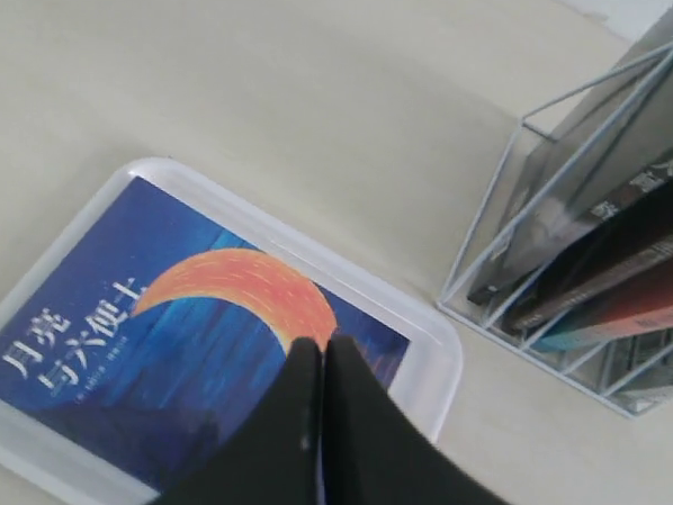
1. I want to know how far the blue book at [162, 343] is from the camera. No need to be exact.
33 centimeters
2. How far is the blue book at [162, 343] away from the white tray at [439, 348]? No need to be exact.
18 centimeters
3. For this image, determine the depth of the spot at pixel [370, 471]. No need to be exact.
7 centimeters
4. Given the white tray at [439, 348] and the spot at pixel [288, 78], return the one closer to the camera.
The white tray at [439, 348]
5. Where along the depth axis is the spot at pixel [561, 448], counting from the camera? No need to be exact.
38 centimeters
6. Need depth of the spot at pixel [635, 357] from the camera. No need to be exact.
39 centimeters
